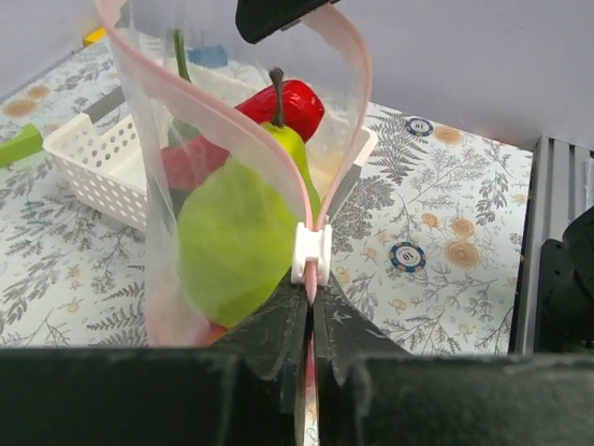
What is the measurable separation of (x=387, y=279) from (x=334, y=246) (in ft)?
0.225

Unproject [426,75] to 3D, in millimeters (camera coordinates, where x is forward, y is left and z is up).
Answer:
(679, -195, 220)

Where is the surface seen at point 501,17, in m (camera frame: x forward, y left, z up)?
(0.585, -0.267, 0.268)

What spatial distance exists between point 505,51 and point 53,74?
25.69 inches

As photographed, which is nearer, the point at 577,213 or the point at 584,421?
the point at 584,421

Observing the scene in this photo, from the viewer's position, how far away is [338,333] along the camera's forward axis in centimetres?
9.0

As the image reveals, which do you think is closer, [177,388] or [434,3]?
[177,388]

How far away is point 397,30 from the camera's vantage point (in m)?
0.649

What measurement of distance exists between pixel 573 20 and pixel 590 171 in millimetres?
203

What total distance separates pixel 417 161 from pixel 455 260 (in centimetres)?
16.4

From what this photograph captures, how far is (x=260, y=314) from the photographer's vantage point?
0.329 ft

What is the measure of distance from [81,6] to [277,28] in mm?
706

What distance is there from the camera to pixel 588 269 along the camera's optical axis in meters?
0.377

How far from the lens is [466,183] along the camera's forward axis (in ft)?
1.952

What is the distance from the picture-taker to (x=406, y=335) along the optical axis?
0.447 meters

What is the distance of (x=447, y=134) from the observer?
65.9cm

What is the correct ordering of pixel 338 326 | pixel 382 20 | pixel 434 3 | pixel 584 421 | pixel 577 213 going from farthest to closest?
pixel 382 20
pixel 434 3
pixel 577 213
pixel 338 326
pixel 584 421

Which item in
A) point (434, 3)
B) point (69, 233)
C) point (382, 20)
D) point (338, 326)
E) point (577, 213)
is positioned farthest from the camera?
point (382, 20)

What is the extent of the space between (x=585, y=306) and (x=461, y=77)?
0.381 m

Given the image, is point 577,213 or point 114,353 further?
point 577,213

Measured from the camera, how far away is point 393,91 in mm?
717

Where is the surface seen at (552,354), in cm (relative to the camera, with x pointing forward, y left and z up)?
(43.3, -24.7, -12.6)

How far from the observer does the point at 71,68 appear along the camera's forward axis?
27.94 inches
